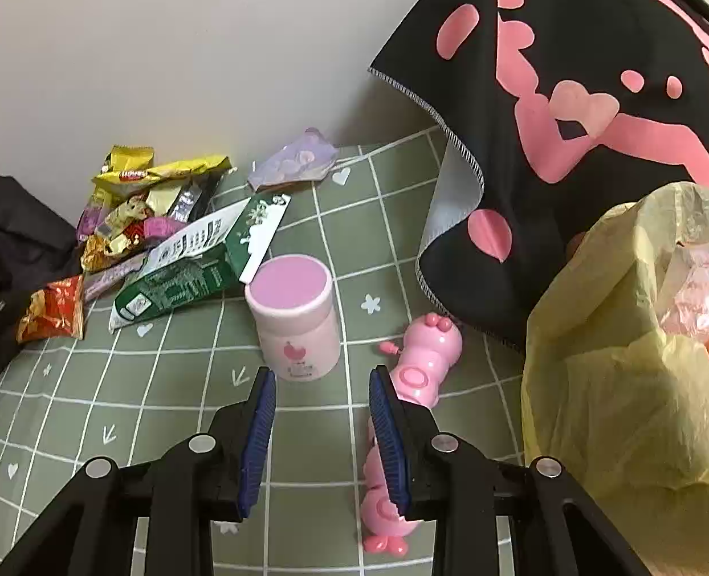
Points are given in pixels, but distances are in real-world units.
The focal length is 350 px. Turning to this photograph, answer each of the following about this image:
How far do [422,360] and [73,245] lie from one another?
1.239ft

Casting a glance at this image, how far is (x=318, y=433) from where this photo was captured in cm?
19.2

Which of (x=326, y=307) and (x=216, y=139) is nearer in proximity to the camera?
(x=326, y=307)

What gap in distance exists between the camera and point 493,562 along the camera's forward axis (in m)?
0.043

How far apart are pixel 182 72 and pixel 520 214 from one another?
0.983ft

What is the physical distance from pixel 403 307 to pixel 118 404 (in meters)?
0.214

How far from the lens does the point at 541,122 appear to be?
8.10 inches

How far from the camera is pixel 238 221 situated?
0.212 meters

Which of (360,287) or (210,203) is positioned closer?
(360,287)

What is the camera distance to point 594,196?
0.729 feet

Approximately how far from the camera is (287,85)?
26.7 centimetres

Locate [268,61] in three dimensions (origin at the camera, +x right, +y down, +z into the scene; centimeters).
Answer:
(-6.8, -19.4, 24.9)

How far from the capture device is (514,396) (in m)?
0.198

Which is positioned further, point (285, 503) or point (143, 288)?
point (143, 288)

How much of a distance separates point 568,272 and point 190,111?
0.320m

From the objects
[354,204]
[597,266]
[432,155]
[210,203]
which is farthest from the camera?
[210,203]

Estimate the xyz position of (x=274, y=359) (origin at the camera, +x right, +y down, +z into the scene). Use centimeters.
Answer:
(-4.8, 4.3, 20.8)

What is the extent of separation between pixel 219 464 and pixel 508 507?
6.9 cm

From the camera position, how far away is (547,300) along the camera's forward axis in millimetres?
161

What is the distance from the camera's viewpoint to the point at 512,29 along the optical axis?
189 millimetres

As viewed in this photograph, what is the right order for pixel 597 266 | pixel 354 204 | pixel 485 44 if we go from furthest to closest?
1. pixel 354 204
2. pixel 485 44
3. pixel 597 266

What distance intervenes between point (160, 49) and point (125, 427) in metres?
0.309

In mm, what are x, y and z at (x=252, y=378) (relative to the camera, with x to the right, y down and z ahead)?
(-66, 59, 218)
